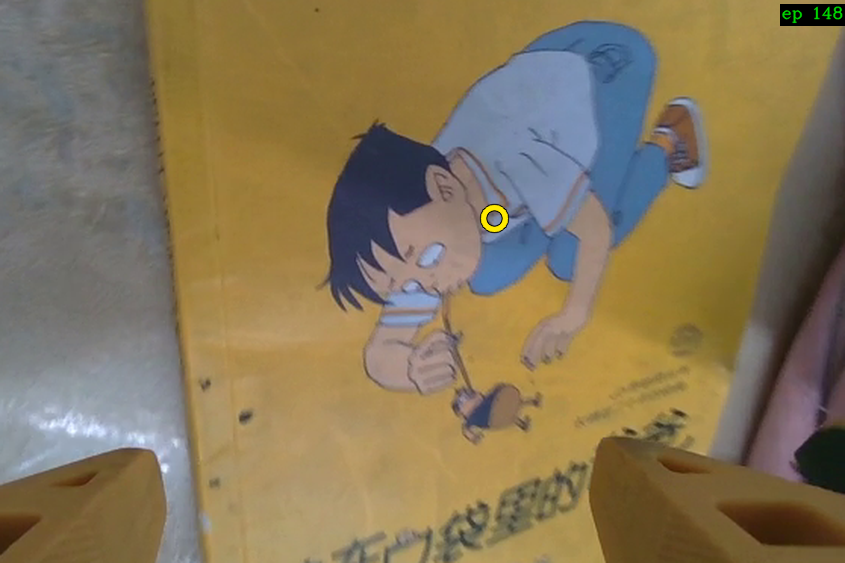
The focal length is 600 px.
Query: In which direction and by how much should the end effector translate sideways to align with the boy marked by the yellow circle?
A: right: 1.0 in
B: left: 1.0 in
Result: A: right: 1.0 in
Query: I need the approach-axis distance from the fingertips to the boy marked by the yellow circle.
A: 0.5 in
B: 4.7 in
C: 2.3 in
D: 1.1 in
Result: C: 2.3 in
